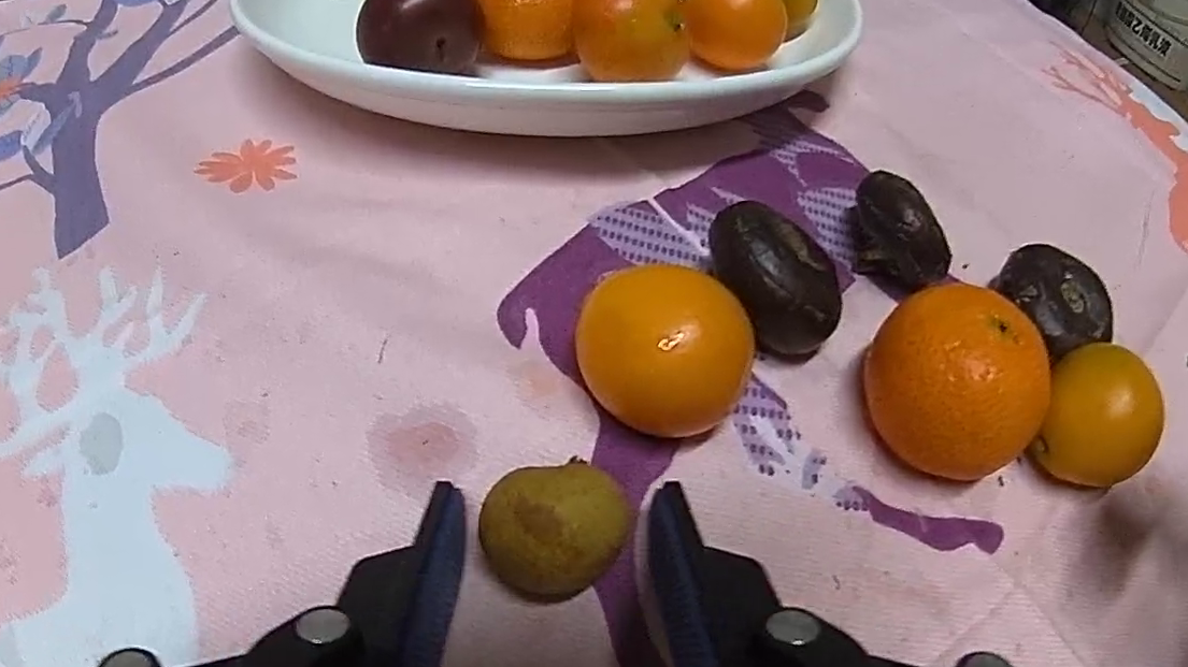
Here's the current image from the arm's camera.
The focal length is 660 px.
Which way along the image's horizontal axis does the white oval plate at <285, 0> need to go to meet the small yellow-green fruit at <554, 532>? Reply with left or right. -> right
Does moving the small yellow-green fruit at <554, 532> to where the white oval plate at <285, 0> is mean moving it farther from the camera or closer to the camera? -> farther
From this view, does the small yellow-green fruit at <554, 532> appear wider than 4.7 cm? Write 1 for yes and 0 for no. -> 0
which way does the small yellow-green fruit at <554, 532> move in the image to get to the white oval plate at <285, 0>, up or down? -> up
